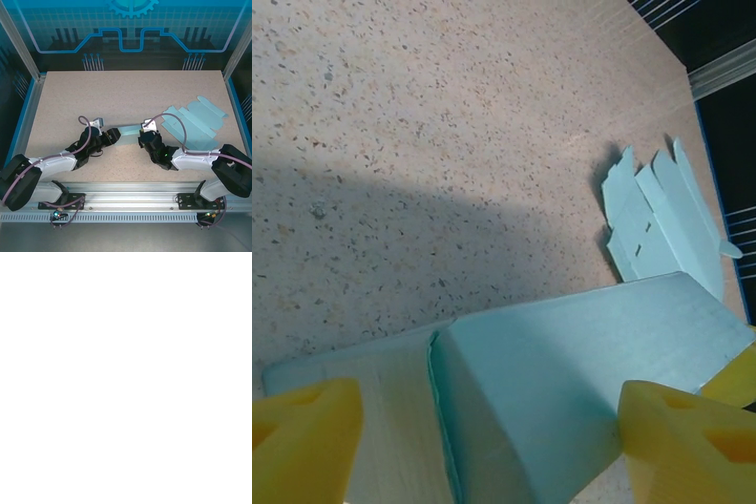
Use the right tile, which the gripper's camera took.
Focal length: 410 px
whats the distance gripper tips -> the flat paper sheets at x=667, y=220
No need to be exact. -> 17 in
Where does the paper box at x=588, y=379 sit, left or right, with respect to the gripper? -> right
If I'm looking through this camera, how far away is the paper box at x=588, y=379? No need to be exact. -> 4 in
